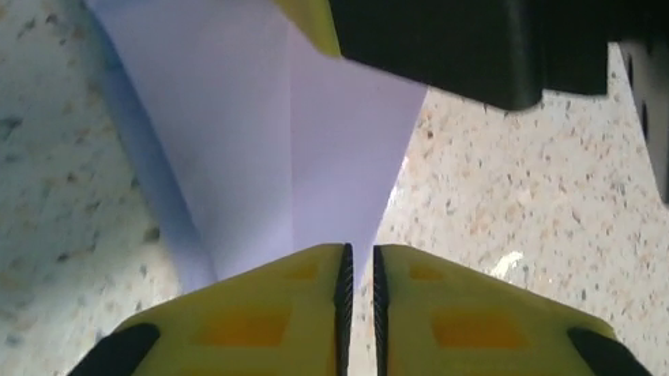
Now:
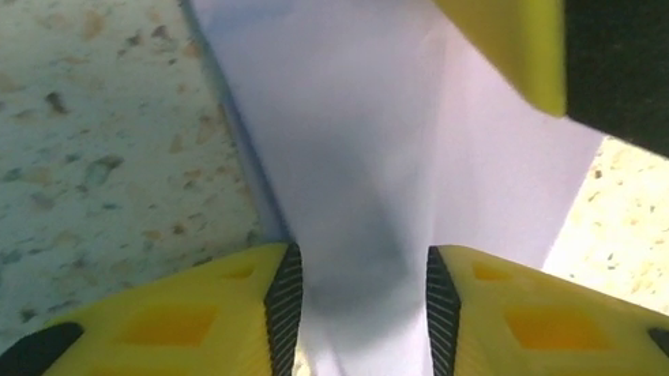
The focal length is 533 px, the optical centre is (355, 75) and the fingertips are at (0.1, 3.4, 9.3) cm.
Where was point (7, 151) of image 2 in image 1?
out of view
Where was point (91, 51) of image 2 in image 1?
out of view
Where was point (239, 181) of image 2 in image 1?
[120, 138]
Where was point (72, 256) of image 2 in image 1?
out of view
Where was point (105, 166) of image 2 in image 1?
[7, 126]
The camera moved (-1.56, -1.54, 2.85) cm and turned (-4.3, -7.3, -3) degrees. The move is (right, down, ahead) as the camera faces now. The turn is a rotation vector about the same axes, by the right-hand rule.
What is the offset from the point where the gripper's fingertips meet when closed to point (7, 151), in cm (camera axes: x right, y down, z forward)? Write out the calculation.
Match in image 1: out of view, so can't triangulate
Depth ≈ 7.5 cm
Right of the camera = (x - centre x) * depth / focal length = (7 - 355) * 7.5 / 533 = -4.9 cm
Down from the camera = (y - centre y) * depth / focal length = (151 - 75) * 7.5 / 533 = 1.1 cm
Offset = (right, down, depth) - fingertips = (-4.9, 1.1, 7.5) - (0.1, 3.4, 9.3) = (-5.0, -2.3, -1.8) cm
Between the fingers? no
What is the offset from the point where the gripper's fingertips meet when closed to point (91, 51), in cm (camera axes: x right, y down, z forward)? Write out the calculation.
Match in image 1: out of view, so can't triangulate
Depth ≈ 7.8 cm
Right of the camera = (x - centre x) * depth / focal length = (91 - 355) * 7.8 / 533 = -3.9 cm
Down from the camera = (y - centre y) * depth / focal length = (51 - 75) * 7.8 / 533 = -0.4 cm
Offset = (right, down, depth) - fingertips = (-3.9, -0.4, 7.8) - (0.1, 3.4, 9.3) = (-4.0, -3.8, -1.5) cm
Between the fingers? no
